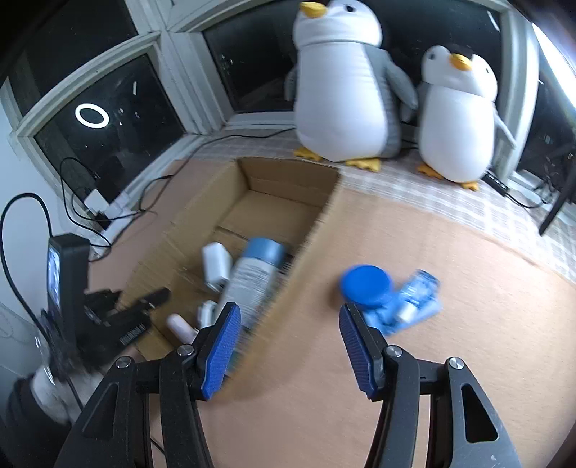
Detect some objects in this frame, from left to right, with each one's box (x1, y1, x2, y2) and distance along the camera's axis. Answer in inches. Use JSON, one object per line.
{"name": "cardboard box", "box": [120, 157, 339, 360], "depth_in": 11.8}
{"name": "white power adapter", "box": [202, 242, 232, 293], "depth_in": 8.9}
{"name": "white plastic bottle", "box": [214, 238, 285, 329], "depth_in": 8.2}
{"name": "white bottle blue cap", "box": [242, 238, 285, 268], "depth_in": 8.9}
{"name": "blue round lid", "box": [340, 265, 392, 310], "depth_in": 7.7}

